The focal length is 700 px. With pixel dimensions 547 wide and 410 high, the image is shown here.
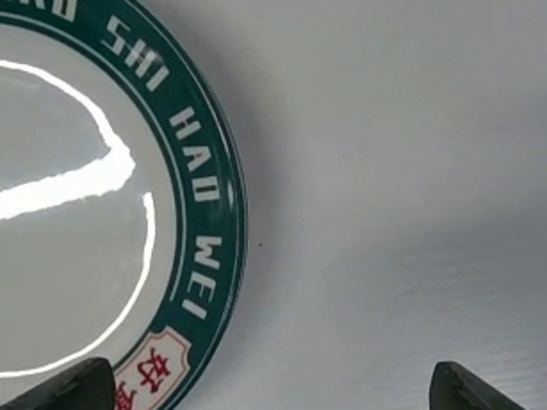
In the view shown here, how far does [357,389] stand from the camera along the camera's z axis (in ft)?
0.944

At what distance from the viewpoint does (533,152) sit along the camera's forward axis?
0.280 m

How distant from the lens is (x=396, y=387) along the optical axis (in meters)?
0.287

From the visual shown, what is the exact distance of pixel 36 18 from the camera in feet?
0.869

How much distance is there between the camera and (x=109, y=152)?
0.926 ft

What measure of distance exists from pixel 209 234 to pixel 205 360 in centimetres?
4.7

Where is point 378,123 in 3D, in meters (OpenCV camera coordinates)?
(0.042, -0.032, 0.282)

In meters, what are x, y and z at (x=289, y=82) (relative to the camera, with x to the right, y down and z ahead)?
(0.007, -0.047, 0.283)

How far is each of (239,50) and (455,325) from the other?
141 millimetres

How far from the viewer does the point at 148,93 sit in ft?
0.865

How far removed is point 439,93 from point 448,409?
0.177 metres

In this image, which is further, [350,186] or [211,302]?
[350,186]

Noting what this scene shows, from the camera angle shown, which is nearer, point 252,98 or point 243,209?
point 243,209

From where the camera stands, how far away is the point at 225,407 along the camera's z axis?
29.0cm

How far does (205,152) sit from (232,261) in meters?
0.041

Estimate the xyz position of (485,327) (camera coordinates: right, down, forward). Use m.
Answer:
(0.088, 0.051, 0.284)

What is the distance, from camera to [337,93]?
11.10 inches

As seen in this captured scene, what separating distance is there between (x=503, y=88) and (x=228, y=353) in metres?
0.154

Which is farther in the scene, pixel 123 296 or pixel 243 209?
pixel 123 296

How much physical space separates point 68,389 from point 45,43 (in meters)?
0.182

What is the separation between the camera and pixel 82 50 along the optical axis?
10.51 inches
